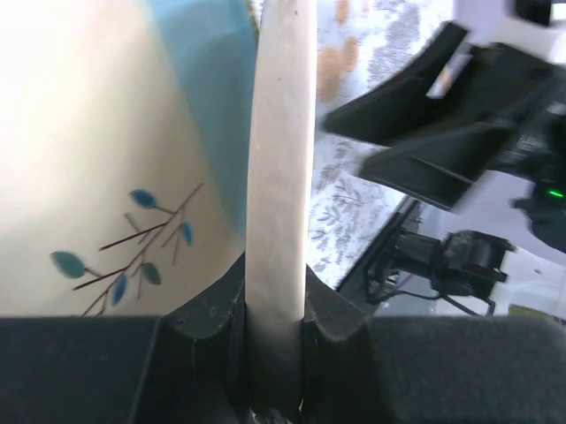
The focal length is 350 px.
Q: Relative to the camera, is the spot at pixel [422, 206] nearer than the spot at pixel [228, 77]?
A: no
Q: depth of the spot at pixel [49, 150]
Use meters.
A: about 0.099 m
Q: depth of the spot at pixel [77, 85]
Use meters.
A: about 0.105 m
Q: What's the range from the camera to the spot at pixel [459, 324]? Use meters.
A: about 0.034 m
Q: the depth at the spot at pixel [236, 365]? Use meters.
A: about 0.069 m
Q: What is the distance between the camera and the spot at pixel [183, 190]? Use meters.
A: about 0.155 m
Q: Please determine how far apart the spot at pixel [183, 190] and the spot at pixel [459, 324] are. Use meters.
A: about 0.137 m
